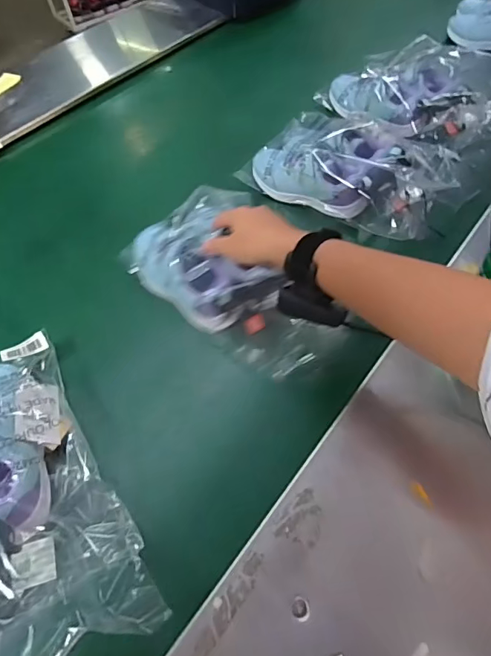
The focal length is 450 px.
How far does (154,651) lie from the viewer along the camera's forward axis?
1.428 ft

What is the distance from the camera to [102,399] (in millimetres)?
555

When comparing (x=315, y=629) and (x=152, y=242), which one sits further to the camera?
(x=152, y=242)

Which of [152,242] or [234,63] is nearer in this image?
[152,242]

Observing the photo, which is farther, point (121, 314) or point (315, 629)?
point (121, 314)

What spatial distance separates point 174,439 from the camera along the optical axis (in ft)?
1.73

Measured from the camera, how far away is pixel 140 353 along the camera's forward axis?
23.25 inches

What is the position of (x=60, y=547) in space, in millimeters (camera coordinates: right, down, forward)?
(-173, 198, 461)

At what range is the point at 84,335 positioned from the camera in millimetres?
592

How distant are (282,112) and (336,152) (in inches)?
24.24

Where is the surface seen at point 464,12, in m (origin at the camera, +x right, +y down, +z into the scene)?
(0.473, -0.683, 0.885)

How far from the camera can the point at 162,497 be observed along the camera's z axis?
1.609 feet

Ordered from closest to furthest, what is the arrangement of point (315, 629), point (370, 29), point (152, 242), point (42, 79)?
point (315, 629) → point (152, 242) → point (42, 79) → point (370, 29)

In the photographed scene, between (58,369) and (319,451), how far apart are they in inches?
12.28

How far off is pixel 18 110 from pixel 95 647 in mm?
867

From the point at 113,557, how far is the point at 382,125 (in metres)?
0.69

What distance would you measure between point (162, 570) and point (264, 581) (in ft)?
0.33

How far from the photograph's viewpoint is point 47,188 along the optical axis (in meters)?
0.76

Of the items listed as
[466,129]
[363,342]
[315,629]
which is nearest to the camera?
[315,629]

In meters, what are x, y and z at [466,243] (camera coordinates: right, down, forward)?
(0.290, -0.115, 0.583)

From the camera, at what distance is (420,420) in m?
0.55

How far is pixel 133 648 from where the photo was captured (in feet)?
1.44

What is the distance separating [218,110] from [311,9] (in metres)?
0.35
